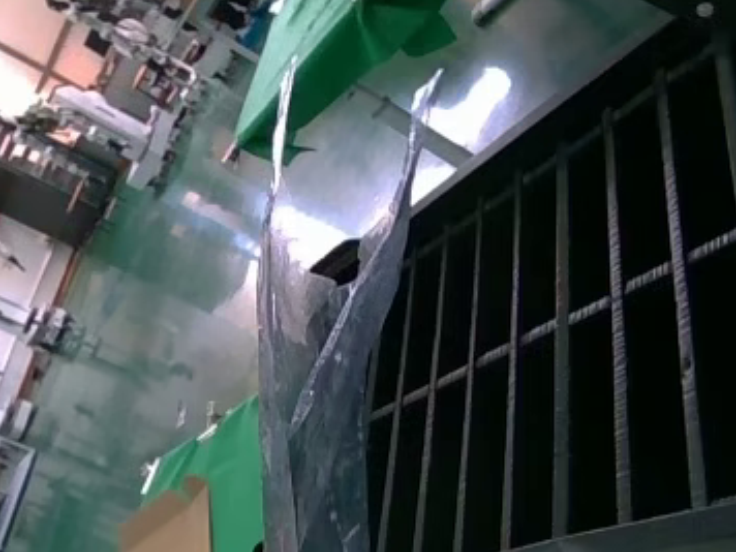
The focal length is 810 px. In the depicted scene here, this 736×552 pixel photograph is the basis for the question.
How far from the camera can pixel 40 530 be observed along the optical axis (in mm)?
4987

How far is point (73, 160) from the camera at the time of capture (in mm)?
7382

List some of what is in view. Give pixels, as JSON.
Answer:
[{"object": "packaging", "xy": [311, 422]}]

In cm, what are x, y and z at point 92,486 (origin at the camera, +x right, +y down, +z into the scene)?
(-156.6, 119.7, 438.1)

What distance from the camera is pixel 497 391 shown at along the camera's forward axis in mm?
558

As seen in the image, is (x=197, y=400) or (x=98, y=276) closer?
(x=197, y=400)

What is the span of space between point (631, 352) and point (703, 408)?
5.6 centimetres

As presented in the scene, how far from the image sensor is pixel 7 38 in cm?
718.0

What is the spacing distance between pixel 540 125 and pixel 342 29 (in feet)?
3.62

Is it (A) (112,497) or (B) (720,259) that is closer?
(B) (720,259)

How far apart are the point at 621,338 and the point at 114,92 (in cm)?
684.6

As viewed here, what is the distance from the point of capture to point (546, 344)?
529 mm

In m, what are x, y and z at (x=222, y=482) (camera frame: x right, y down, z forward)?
(-0.217, 0.308, 1.174)

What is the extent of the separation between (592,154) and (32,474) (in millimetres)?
6174

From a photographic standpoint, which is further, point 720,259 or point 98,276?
point 98,276

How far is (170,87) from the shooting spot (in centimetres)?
641.9

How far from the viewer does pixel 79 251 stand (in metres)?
7.88

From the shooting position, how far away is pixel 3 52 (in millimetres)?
7286
